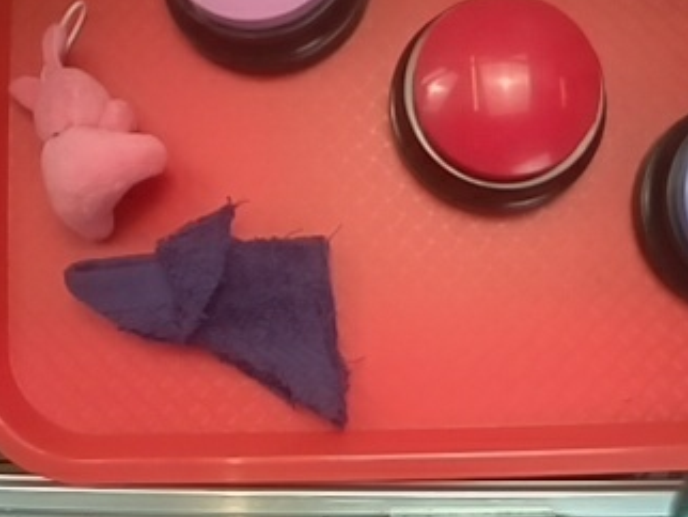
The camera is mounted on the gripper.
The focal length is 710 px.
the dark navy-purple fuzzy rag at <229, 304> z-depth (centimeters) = 27.6
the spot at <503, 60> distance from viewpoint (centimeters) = 26.3
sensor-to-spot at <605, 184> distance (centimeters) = 28.9
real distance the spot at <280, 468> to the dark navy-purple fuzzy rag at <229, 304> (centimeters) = 6.7
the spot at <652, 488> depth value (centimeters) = 26.5
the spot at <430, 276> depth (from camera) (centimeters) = 28.8
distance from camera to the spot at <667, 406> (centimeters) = 27.3
